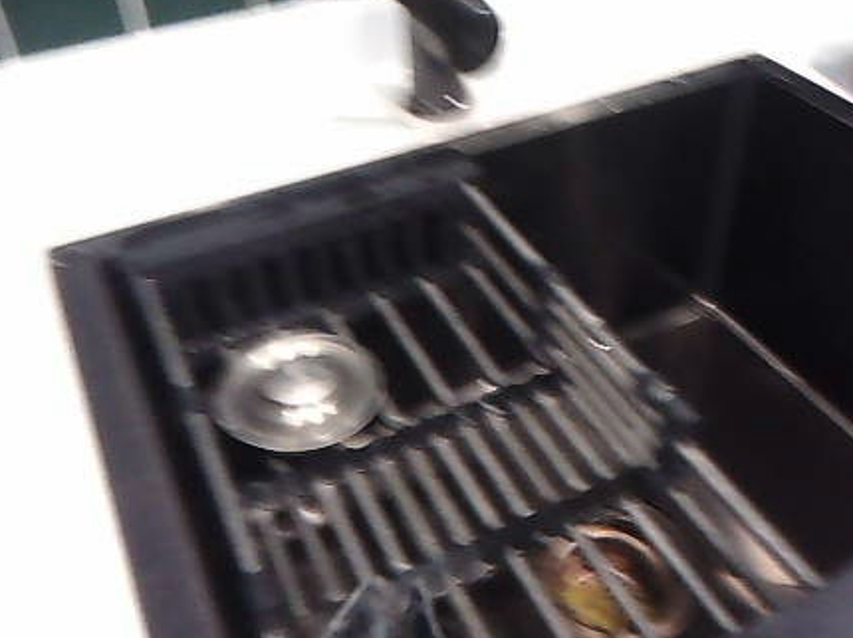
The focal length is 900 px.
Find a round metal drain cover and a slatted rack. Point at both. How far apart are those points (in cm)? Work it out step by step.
Round metal drain cover: at (298, 391), depth ~ 47.3 cm
Slatted rack: at (524, 430), depth ~ 48.2 cm
Difference in the image plane ~ 12.1 cm
Depth difference = 48.2 - 47.3 = 0.9 cm
Straight-line distance = sqrt(difference in the image plane**2 + depth difference**2) = sqrt(12.1**2 + 0.9**2) = 12.1 cm
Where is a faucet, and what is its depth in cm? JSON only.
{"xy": [453, 20], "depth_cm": 50.3}
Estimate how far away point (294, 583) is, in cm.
41.1
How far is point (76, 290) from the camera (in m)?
0.458
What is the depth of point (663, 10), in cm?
73.3
